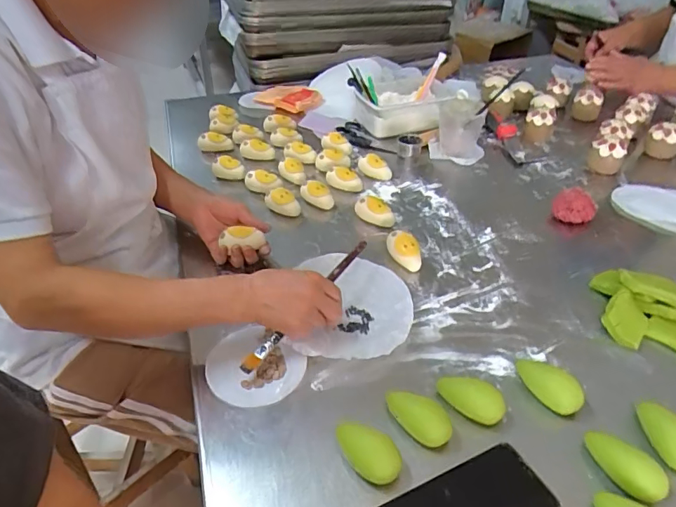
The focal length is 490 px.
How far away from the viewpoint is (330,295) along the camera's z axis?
0.58m

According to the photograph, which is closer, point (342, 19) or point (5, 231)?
point (5, 231)

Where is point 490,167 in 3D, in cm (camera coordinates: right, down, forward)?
(29.2, -16.5, 95.1)

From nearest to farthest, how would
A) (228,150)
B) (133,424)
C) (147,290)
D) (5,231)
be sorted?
(5,231)
(147,290)
(133,424)
(228,150)

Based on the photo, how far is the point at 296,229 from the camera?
81.7cm

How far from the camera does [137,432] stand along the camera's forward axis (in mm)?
621

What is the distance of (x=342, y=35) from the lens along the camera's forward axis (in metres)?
1.21

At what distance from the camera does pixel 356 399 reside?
1.798 ft

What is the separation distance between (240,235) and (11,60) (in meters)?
0.34

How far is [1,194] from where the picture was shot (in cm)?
44.6

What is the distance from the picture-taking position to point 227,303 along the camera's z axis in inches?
21.36

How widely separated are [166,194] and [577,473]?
671mm

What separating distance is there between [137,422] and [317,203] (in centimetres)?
43.5

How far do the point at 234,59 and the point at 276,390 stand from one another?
49.26 inches

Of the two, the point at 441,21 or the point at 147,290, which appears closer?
the point at 147,290

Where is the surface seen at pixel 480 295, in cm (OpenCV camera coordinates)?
(19.3, 5.7, 67.2)

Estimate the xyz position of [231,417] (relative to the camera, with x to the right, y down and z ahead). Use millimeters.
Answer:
(-115, 177, 520)

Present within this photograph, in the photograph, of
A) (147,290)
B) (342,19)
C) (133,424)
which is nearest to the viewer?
(147,290)

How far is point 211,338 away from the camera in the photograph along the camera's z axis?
616mm

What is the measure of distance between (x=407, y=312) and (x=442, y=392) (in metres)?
0.11

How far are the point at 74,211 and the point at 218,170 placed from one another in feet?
1.31

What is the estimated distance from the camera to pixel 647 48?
1233 mm
